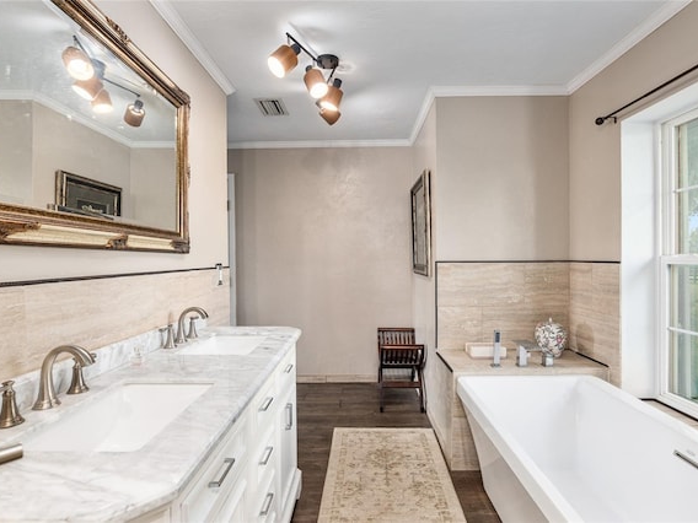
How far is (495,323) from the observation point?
2.89m

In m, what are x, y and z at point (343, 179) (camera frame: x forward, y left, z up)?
(4.15, 0.06, 0.85)

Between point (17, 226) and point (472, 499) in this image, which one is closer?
point (17, 226)

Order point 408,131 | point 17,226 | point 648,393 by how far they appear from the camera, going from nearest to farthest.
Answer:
point 17,226 < point 648,393 < point 408,131

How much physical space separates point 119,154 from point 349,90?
1795mm

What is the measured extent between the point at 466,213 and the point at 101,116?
89.1 inches

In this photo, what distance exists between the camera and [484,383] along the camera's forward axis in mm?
2364

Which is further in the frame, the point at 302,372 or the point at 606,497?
the point at 302,372

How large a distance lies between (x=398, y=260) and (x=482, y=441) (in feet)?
7.53

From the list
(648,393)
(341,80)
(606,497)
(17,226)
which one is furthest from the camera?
(341,80)

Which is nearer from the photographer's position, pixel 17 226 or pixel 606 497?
pixel 17 226

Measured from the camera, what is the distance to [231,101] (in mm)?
3107

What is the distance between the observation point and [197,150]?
2.30 metres

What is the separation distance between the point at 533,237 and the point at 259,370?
2.27m

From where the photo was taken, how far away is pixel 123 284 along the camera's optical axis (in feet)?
5.25

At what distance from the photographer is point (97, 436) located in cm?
118

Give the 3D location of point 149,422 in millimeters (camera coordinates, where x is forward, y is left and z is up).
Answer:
(1268, 628, -508)

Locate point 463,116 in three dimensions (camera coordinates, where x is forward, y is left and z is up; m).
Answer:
(2.89, -0.84, 1.06)

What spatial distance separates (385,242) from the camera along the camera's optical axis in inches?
164

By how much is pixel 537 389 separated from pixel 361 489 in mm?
1183

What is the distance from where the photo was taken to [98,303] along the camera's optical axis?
4.77 feet

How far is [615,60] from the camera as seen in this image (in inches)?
93.0

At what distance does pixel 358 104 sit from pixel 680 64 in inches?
79.0
